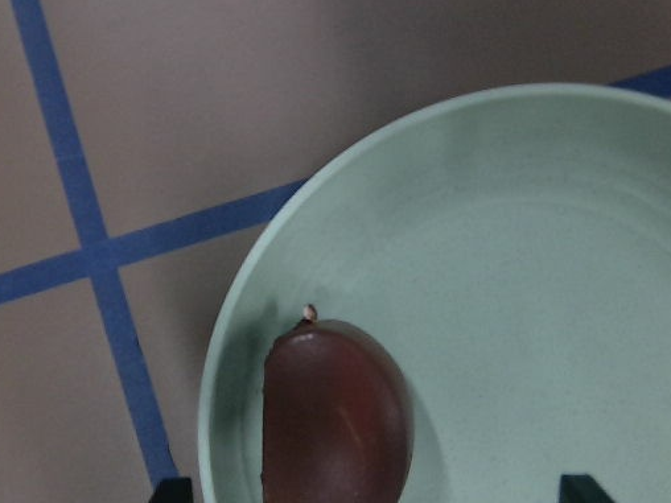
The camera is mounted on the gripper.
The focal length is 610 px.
The point at 74,378 has a depth from the camera of 0.201 m.
The distance between the lens and the point at 601,198 is 0.191 m.
The point at 205,7 lies at roughly 0.200 m from the camera.
The point at 373,284 appears at a camera distance of 0.194 m.
The distance from the camera to the point at 124,435 comes out to 0.200 m.
In camera coordinates, the point at 139,501 has a depth of 0.200 m.
In camera coordinates, the point at 198,491 has a depth of 0.198 m.
The distance from the point at 373,284 to the point at 205,7 is 0.105 m.
